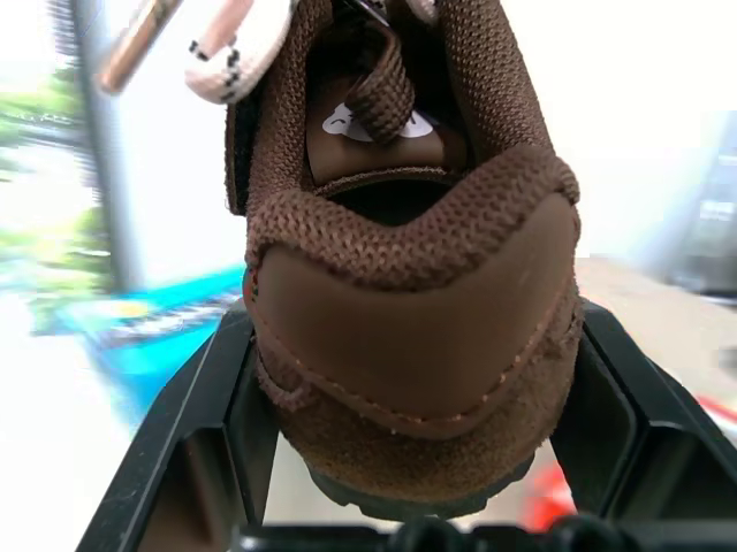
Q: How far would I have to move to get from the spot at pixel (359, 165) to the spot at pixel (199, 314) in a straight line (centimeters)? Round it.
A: Approximately 36 cm.
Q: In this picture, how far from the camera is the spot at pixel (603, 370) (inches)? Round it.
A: Approximately 3 in.
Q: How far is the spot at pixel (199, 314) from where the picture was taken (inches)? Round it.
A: Approximately 16 in.
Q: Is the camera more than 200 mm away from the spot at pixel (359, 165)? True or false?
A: False.
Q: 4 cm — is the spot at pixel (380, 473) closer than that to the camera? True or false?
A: False.
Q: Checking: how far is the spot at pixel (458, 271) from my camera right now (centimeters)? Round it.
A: Approximately 5 cm.
